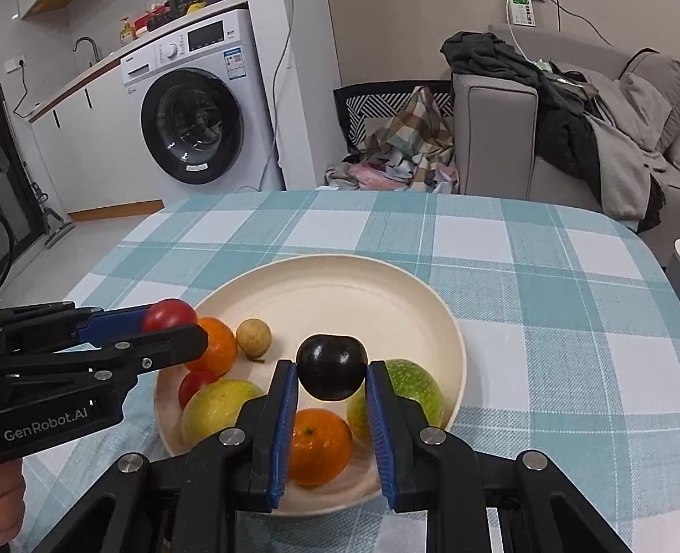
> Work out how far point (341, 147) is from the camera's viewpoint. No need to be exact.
148 cm
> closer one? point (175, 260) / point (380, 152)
Point (175, 260)
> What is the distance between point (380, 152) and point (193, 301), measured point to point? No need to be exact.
135 cm
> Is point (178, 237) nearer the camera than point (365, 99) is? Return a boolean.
True
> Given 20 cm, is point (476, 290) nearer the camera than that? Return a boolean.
False
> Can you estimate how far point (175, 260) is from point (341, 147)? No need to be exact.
128 cm
